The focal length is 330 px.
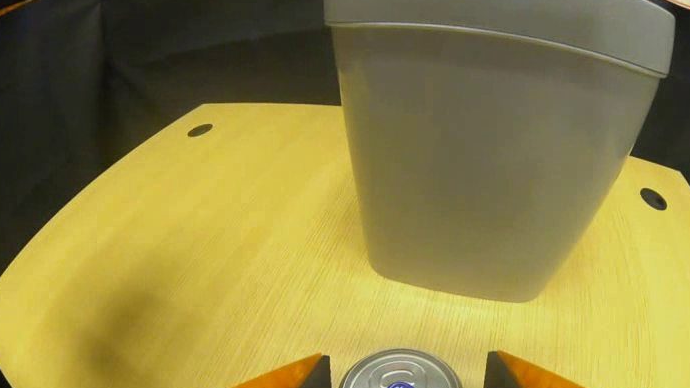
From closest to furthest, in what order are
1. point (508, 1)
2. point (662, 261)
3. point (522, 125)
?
point (508, 1)
point (522, 125)
point (662, 261)

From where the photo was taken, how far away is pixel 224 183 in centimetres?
42.6

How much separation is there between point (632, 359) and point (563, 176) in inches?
8.38

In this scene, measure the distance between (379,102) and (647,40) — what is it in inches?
5.40

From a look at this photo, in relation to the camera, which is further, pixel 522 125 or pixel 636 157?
pixel 636 157

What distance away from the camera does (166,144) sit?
572 millimetres

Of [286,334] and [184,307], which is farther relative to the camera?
[184,307]

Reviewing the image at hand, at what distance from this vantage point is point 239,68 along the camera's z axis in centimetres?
65.1

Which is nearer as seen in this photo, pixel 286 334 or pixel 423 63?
pixel 423 63

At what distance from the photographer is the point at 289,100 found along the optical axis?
2.240ft

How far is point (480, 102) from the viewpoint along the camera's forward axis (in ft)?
0.442

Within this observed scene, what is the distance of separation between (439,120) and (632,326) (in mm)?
277

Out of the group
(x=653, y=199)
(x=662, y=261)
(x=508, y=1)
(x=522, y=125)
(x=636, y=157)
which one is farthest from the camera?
(x=636, y=157)

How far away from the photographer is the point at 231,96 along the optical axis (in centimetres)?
70.2

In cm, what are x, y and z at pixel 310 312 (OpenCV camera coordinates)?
(-3.3, 11.1, 25.3)

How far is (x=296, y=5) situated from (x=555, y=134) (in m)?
0.592

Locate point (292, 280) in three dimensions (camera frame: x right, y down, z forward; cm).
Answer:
(-5.1, 8.8, 28.3)

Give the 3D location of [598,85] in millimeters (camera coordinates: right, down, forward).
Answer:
(106, -60, 101)

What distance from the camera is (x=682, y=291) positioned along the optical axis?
0.185 meters

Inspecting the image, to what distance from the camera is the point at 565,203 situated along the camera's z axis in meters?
0.151

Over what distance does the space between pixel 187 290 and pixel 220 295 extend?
0.140 ft

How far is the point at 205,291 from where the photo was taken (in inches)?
11.06

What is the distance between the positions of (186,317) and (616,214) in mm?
512
